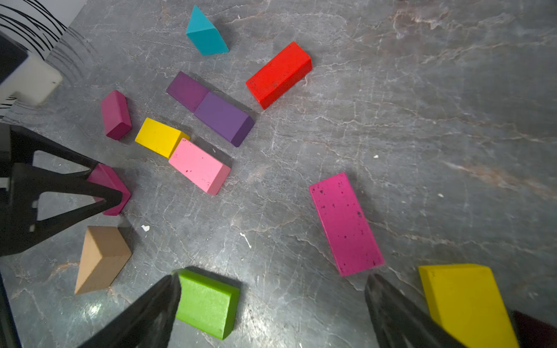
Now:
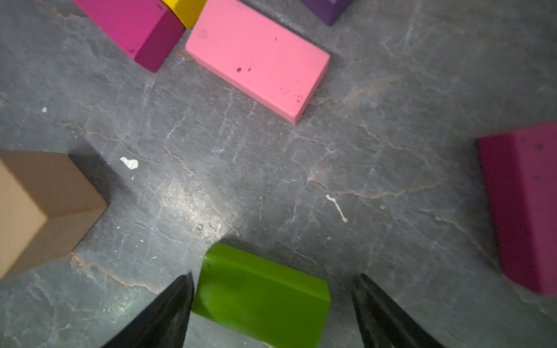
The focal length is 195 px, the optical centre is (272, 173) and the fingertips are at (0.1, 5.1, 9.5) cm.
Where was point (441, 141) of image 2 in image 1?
[294, 194]
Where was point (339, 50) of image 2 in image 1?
[242, 157]
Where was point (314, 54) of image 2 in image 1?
[216, 163]
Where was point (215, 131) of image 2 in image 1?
[187, 205]
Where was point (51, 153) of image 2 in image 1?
[110, 227]
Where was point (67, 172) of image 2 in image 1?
[115, 235]
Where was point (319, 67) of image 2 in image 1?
[218, 169]
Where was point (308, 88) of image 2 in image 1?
[213, 179]
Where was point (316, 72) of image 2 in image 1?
[216, 171]
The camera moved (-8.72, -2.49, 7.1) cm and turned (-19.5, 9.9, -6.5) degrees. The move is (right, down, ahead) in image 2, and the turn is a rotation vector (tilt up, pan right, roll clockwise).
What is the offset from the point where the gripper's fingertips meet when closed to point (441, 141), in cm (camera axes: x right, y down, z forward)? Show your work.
Same point in image 1: (294, 194)
Lens distortion: small
With the camera's turn undone = (294, 194) rotated by (19.5, -9.9, 6.5) degrees = (261, 127)
Disparity in x = 261 - 441 = -180 px
Pixels from centre = 261 - 272 = -11 px
Depth = (focal length * move right - pixels from centre * move ahead) / disparity = (195 * (-8.72) - (-11) * 7.1) / (-180) = (-1700.4 - (-78.1)) / (-180) = -1622.3 / (-180) = 9.0 cm
Right of the camera = (x - centre x) * depth / focal length = (441 - 272) * 9.0 / 195 = 7.8 cm
Down from the camera = (y - centre y) * depth / focal length = (141 - 173) * 9.0 / 195 = -1.5 cm
From the fingertips = (right, down, depth) - fingertips = (7.8, -1.5, 9.0) - (0.1, 5.1, 9.5) = (7.7, -6.6, -0.5) cm
Between the fingers? no
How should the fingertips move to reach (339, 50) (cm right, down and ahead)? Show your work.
Same point in image 1: (242, 157)
Lens distortion: small
With the camera's turn undone = (242, 157) rotated by (19.5, -9.9, 6.5) degrees = (208, 77)
Disparity in x = 208 - 339 = -131 px
Pixels from centre = 208 - 272 = -64 px
Depth = (focal length * move right - pixels from centre * move ahead) / disparity = (195 * (-8.72) - (-64) * 7.1) / (-131) = (-1700.4 - (-454.4)) / (-131) = -1246 / (-131) = 9.5 cm
Right of the camera: about 3.3 cm
Down from the camera: about -5.6 cm
From the fingertips = (right, down, depth) - fingertips = (3.3, -5.6, 9.5) - (0.1, 5.1, 9.5) = (3.2, -10.7, 0.0) cm
Between the fingers? no
